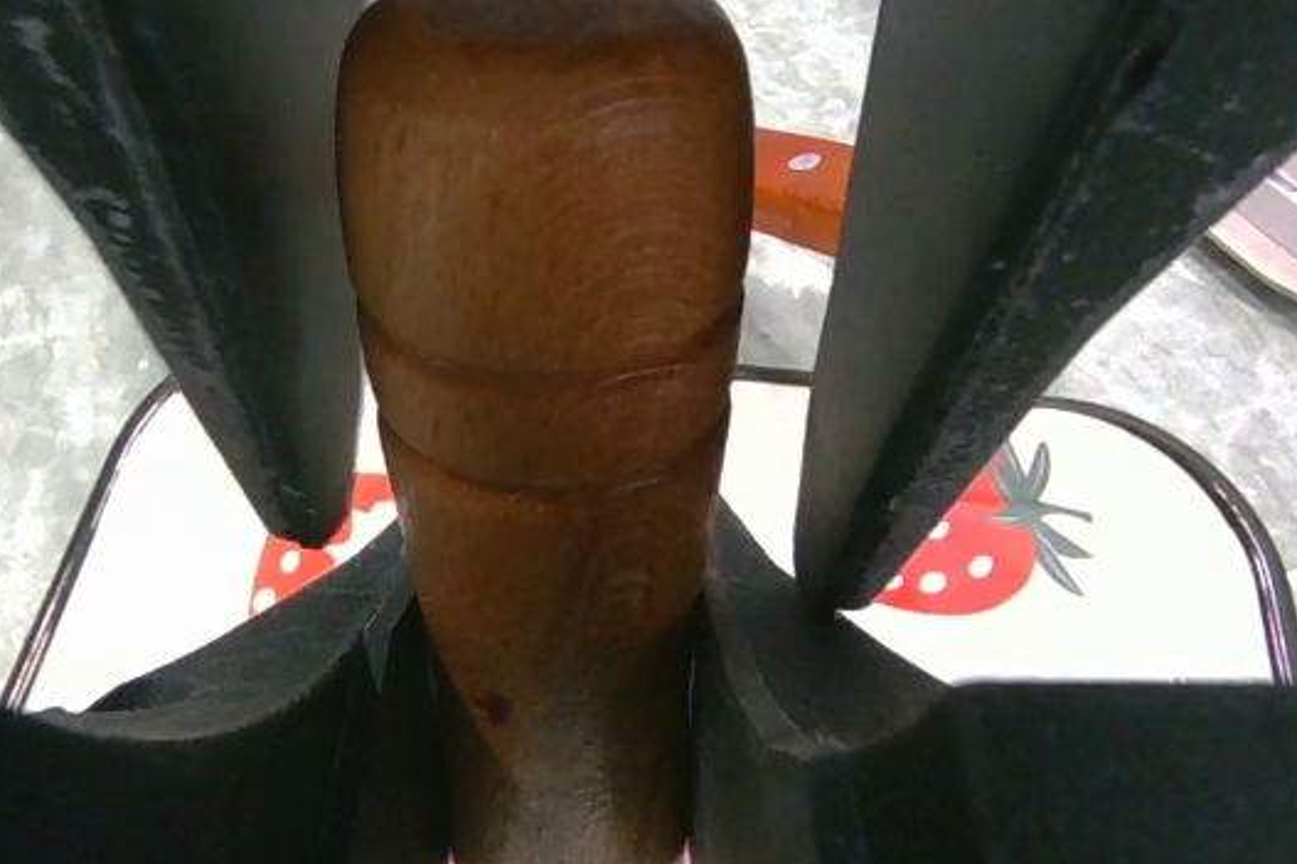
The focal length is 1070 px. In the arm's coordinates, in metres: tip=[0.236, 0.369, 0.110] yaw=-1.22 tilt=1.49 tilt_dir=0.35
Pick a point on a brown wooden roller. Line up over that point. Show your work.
Brown wooden roller: at (542, 84)
Going straight down, the gripper lands at: (600, 725)
Gap right in the picture ≈ 0.003 m
Gap up in the picture ≈ -0.022 m, ignoring height (the point only appears above the landing spot because of the viewpoint)
Picture right, in the arm's axes = (cos(yaw), sin(yaw)) = (cos(-1.22), sin(-1.22)) = (0.344, -0.939)
Picture up, in the arm's axes = (-sin(yaw), cos(yaw)) = (0.939, 0.344)
Move = gap right × picture right + gap up × picture up = 0.003 × (0.344, -0.939) + (-0.022) × (0.939, 0.344) = (-0.020, -0.010) m
Target = tip + move = (0.236, 0.369) + (-0.020, -0.010) = (0.216, 0.359) m
Length of the move = √((-0.020)² + (-0.010)²) = 0.022 m
Lined up to begin with (within 0.02 m)? 0.022 ≥ 0.02, so no
